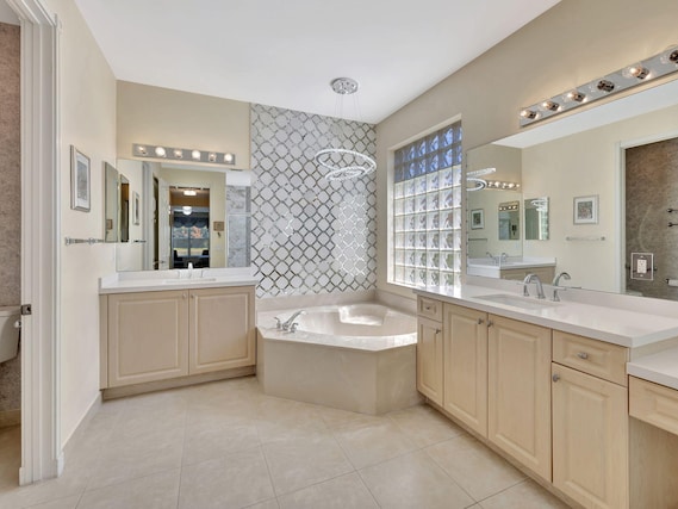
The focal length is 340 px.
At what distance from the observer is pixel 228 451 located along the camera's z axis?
2.10m

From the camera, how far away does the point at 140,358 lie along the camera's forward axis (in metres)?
2.86

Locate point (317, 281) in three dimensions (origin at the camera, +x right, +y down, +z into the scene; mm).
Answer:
(-244, 323, 3959)

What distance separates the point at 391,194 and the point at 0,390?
377cm

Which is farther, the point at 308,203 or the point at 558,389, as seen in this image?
the point at 308,203

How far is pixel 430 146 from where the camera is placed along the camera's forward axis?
11.4ft

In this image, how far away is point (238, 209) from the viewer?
3629 millimetres

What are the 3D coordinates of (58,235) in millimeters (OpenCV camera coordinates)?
(-1524, -104, 1898)

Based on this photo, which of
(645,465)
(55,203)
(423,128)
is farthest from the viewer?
(423,128)

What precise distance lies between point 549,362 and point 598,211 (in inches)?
37.6

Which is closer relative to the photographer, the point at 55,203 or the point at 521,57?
the point at 55,203

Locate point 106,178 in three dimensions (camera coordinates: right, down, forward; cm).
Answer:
(-187, -62, 279)

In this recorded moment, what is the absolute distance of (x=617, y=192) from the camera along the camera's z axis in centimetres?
178

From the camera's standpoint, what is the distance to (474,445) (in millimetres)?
2099

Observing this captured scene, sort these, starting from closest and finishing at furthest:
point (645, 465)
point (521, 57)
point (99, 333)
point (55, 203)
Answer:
1. point (645, 465)
2. point (55, 203)
3. point (521, 57)
4. point (99, 333)

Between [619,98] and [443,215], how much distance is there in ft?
5.55

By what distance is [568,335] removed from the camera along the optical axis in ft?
4.96

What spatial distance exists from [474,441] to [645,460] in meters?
0.97

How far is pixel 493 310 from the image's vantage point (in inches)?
74.2

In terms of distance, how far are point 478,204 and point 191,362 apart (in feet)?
9.27

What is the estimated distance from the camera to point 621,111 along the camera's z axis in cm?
176

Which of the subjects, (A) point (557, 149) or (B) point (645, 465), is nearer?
(B) point (645, 465)

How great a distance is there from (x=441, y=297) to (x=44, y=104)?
2.55m
